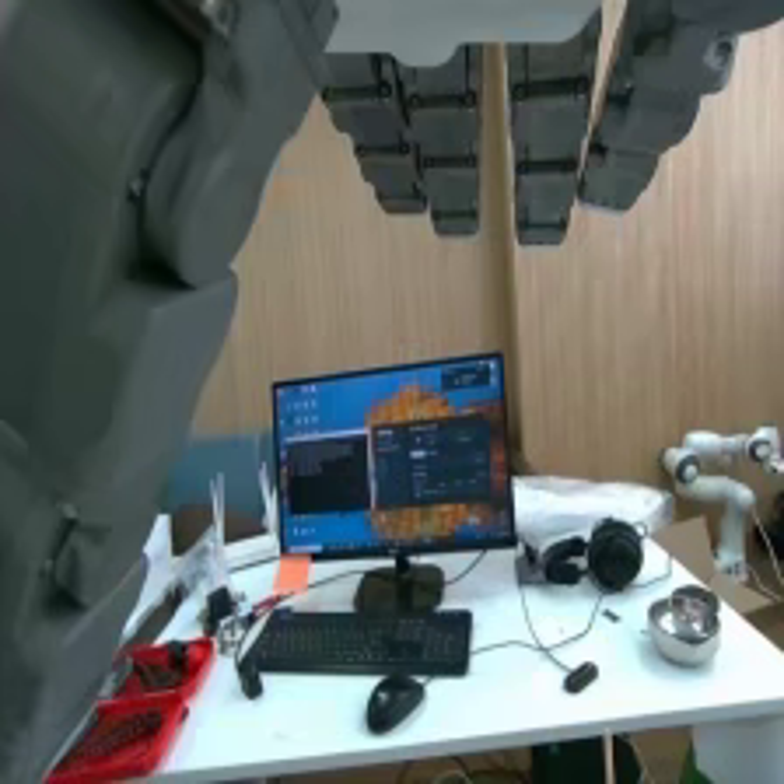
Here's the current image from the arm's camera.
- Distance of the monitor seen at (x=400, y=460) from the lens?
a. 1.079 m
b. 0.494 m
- a
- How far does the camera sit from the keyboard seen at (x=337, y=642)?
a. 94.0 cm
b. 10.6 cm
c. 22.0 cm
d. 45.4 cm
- a
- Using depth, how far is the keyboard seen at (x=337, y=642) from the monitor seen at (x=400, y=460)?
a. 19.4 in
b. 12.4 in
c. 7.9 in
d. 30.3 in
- b
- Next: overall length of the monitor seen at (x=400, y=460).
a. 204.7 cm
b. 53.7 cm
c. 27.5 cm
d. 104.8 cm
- b
